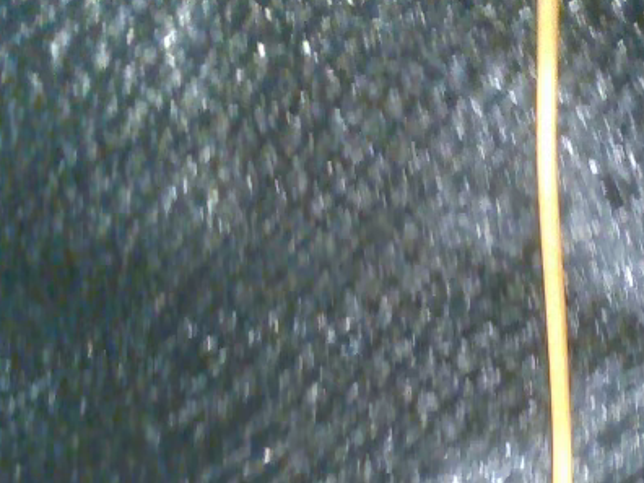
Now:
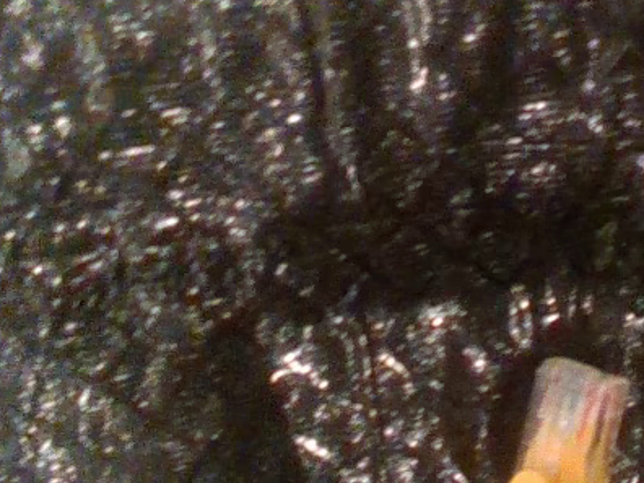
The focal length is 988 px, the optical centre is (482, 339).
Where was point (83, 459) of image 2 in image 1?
out of view
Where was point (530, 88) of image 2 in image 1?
out of view
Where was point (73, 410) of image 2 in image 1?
out of view
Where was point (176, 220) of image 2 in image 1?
out of view
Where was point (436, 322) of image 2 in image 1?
out of view
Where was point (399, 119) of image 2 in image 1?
out of view
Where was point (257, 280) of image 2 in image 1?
out of view
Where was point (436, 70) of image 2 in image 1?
out of view
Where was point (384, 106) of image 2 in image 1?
out of view
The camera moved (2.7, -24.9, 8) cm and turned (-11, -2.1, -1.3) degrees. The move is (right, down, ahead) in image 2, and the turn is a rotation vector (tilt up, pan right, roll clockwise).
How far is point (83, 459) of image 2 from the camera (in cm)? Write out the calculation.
Same point in image 1: out of view, so can't triangulate
Estimated depth ≈ 13.9 cm
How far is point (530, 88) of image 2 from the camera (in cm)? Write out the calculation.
Same point in image 1: out of view, so can't triangulate
Estimated depth ≈ 12.3 cm
